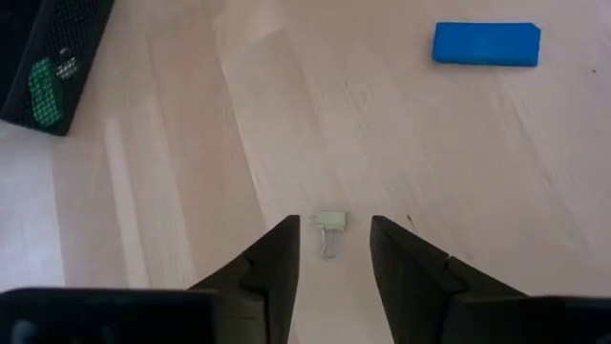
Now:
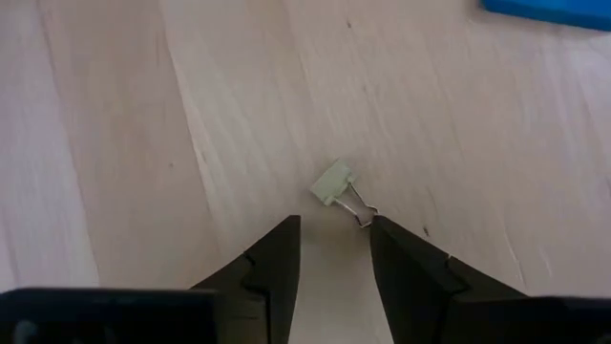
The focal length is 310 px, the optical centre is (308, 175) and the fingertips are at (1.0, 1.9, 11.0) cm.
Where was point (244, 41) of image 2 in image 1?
[280, 106]
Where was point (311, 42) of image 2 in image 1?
[323, 101]
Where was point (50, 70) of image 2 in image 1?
[165, 135]
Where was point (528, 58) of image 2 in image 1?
[474, 94]
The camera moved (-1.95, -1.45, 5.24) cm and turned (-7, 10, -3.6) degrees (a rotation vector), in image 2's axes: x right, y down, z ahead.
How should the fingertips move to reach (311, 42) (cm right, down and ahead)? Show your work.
Match in image 1: (323, 101)
Lens distortion: small
With the camera's turn undone = (323, 101) rotated by (7, -10, 3.6) degrees = (274, 58)
Parallax in x = 274 - 311 = -37 px
Pixels from centre = 274 - 308 = -34 px
Depth = (focal length × move right - pixels from centre × move ahead) / parallax = (310 × (-1.95) - (-34) × 5.24) / (-37) = (-604.5 - (-178.16)) / (-37) = -426.34 / (-37) = 11.5 cm
Right of the camera = (x - centre x) × depth / focal length = (311 - 308) × 11.5 / 310 = 0.1 cm
Down from the camera = (y - centre y) × depth / focal length = (42 - 175) × 11.5 / 310 = -4.9 cm
From the fingertips = (right, down, depth) - fingertips = (0.1, -4.9, 11.5) - (1.0, 1.9, 11.0) = (-0.9, -6.8, 0.5) cm
Would the fingertips close on that exact spot? no
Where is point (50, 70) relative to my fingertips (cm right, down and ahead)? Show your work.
Match in image 1: (165, 135)
Lens distortion: small
With the camera's turn undone = (165, 135) rotated by (7, -10, 3.6) degrees = (92, 77)
Parallax in x = 92 - 50 = 42 px
Pixels from centre = 92 - 308 = -216 px
Depth = (focal length × move right - pixels from centre × move ahead) / parallax = (310 × (-1.95) - (-216) × 5.24) / 42 = (-604.5 - (-1131.84)) / 42 = 527.34 / 42 = 12.6 cm
Right of the camera = (x - centre x) × depth / focal length = (50 - 308) × 12.6 / 310 = -10.5 cm
Down from the camera = (y - centre y) × depth / focal length = (70 - 175) × 12.6 / 310 = -4.3 cm
From the fingertips = (right, down, depth) - fingertips = (-10.5, -4.3, 12.6) - (1.0, 1.9, 11.0) = (-11.5, -6.2, 1.6) cm
Would the fingertips close on that exact spot? no
